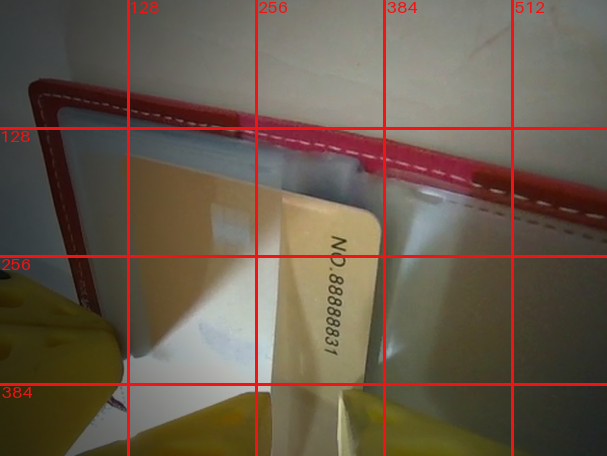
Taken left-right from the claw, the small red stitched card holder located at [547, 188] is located 1.3 inches right.
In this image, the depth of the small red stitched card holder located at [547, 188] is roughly 2.5 inches.
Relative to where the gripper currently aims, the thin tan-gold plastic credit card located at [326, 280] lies 0.1 inches right and 1.2 inches up.
